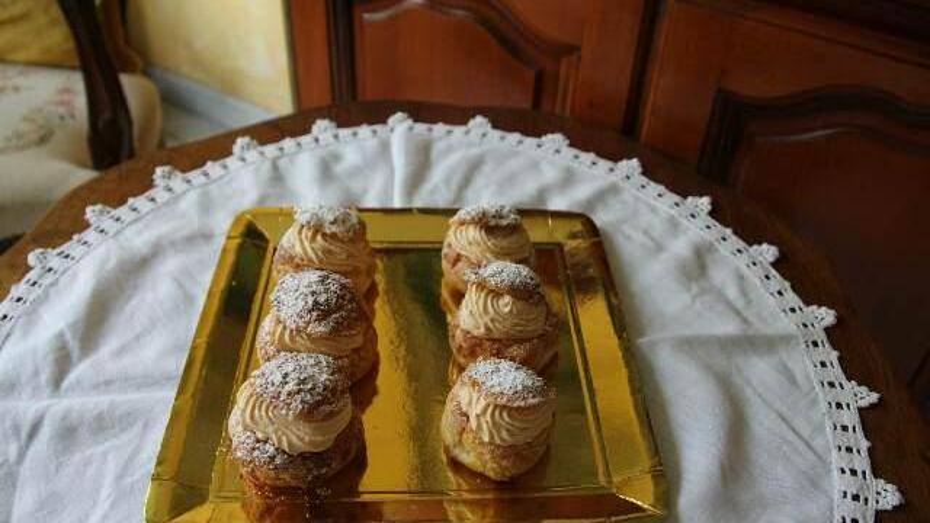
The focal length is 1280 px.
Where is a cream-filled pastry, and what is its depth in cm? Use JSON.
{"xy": [294, 422], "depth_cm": 61.8}
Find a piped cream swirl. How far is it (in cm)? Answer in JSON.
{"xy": [285, 423], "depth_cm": 62.0}
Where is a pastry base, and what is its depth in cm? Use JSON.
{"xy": [305, 464], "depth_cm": 62.2}
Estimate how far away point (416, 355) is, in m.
0.702
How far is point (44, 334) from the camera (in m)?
0.686
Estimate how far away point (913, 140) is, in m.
0.859
